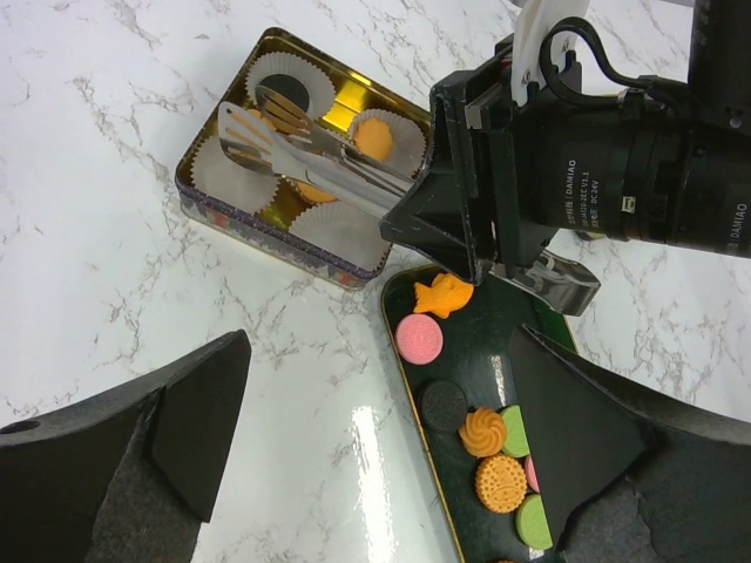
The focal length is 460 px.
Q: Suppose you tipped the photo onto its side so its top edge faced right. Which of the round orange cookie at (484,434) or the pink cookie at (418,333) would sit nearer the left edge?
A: the round orange cookie
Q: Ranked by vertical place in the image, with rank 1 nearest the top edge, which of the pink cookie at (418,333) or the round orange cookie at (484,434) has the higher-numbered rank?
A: the round orange cookie
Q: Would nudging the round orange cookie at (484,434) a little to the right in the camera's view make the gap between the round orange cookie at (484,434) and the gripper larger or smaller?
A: larger
